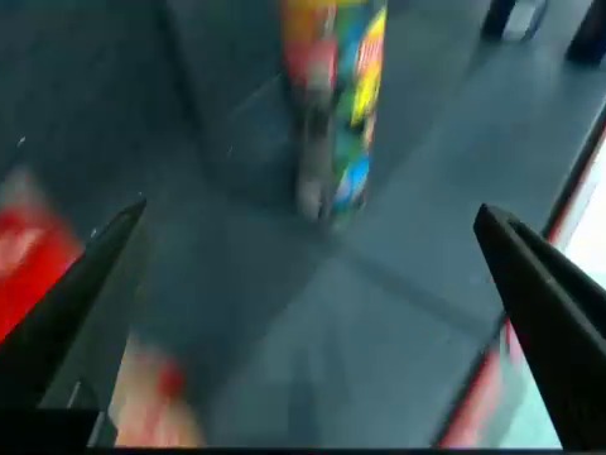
Prompt: hey which is further back, the surface at [162, 354] or the surface at [0, 324]
Response: the surface at [162, 354]

Prompt: At what distance from the camera does the surface at [41, 351] appear?
Response: 7.1 cm

Prompt: please estimate depth for the surface at [221, 229]
Response: 38.6 cm

Prompt: How far is the surface at [296, 315] from me, looking through this camera?
Response: 33.0 cm

Prompt: what is distance between the surface at [162, 354] and the surface at [41, 351]
Response: 26.1 cm

Prompt: Can you tell me whether the surface at [224, 235] or the surface at [554, 47] is closer to the camera?
Response: the surface at [224, 235]

